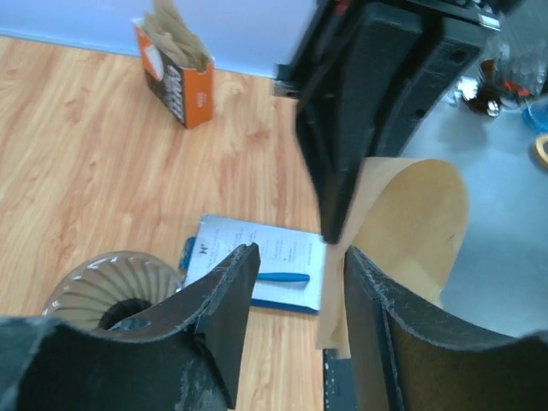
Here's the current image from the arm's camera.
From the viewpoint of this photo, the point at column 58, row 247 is 20.9 in away.
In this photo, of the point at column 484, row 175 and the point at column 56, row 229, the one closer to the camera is the point at column 56, row 229.
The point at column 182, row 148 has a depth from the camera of 25.3 in.
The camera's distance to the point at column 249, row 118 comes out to 27.5 in.
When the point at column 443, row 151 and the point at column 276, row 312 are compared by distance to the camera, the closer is the point at column 276, row 312.
